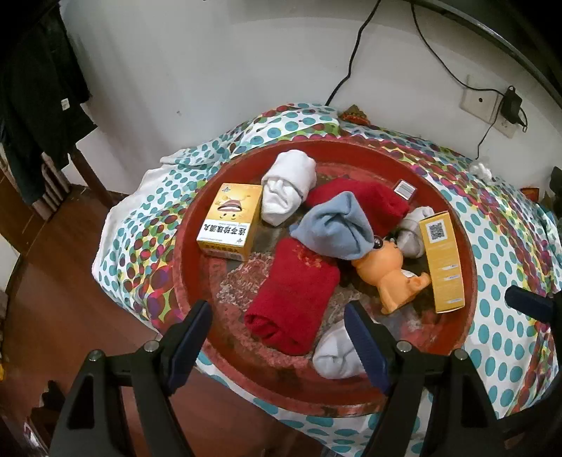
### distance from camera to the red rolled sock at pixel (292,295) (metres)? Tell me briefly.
Estimated at 0.147 metres.

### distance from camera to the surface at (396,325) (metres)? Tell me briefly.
Estimated at 0.170 metres.

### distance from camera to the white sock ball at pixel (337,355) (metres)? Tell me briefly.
Estimated at 0.124 metres.

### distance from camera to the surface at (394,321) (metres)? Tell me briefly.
Estimated at 0.173 metres.

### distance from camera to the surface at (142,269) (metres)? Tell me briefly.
Estimated at 0.342 metres.

